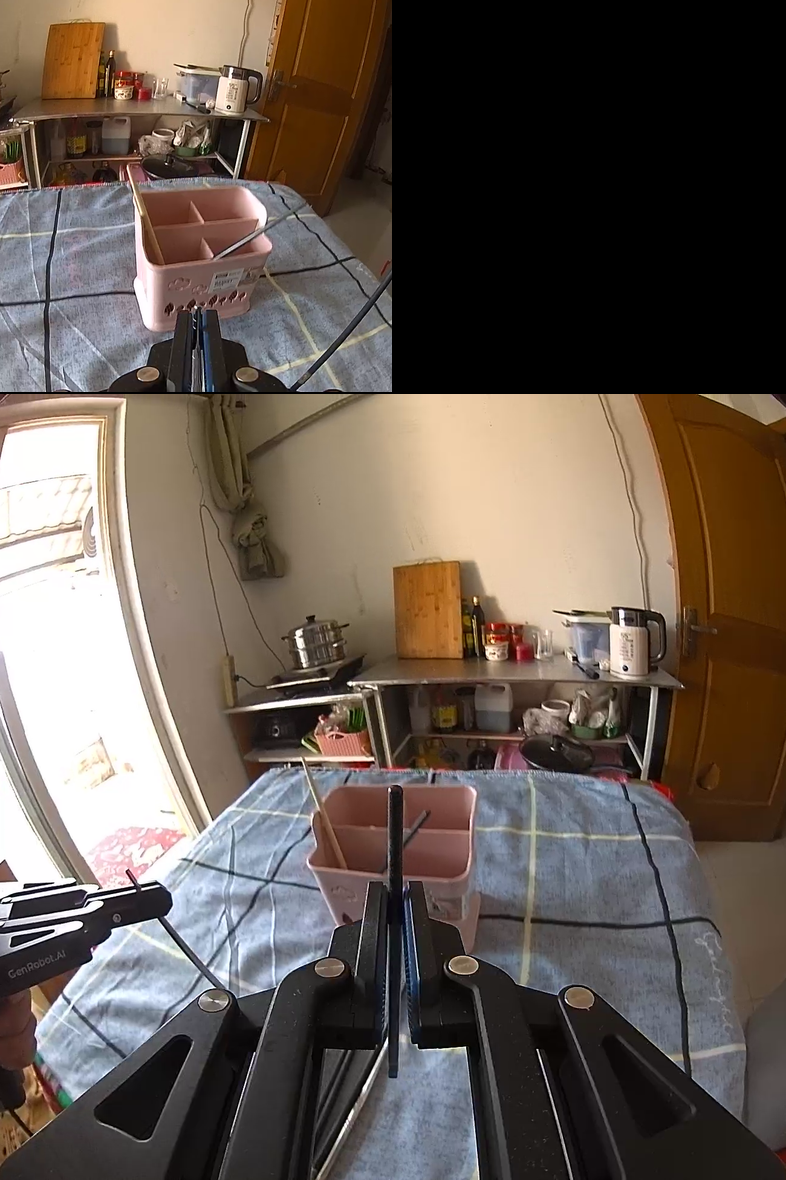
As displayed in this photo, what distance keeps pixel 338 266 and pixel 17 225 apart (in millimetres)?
602

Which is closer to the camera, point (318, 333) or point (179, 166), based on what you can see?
point (318, 333)

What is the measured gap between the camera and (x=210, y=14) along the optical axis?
1.436 metres

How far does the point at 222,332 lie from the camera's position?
0.326m

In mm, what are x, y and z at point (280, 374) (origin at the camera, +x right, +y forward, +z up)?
(101, 274, -207)

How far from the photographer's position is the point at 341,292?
1.335 feet

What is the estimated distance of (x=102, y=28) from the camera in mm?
1275

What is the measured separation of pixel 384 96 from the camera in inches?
103.14

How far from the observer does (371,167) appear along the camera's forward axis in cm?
310.8

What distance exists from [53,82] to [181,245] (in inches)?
56.51

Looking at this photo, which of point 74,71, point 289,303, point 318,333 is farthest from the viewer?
point 74,71

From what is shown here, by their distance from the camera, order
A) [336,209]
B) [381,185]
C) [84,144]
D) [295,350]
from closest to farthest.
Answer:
[295,350] < [84,144] < [336,209] < [381,185]

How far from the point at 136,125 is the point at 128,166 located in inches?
12.19

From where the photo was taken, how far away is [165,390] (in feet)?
0.229

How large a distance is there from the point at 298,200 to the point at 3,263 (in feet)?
2.099

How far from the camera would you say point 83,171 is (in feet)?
5.309

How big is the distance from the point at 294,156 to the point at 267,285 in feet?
4.670

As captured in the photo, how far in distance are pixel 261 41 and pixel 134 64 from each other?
0.808 metres

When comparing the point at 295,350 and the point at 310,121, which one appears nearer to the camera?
the point at 295,350

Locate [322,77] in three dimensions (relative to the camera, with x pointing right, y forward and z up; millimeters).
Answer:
(719, 1438, 718)

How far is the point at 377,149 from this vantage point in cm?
302.4

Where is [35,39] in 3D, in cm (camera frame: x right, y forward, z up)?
(-86.9, 121.3, 91.2)
